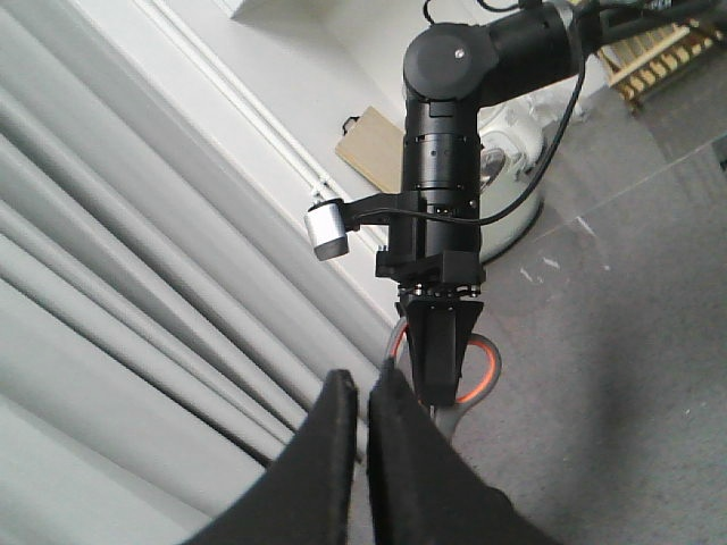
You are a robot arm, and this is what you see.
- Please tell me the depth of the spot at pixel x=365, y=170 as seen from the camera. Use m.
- It's 1.256 m away.
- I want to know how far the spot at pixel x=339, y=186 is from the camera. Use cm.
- 116.5 cm.
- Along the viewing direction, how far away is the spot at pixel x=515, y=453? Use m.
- It's roughly 0.685 m from the lens.
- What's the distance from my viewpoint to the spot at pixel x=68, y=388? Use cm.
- Roughly 67.5 cm from the viewpoint.
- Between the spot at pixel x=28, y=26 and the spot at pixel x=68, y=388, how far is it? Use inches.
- Around 21.5 in, point to point.
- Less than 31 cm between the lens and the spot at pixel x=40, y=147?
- no
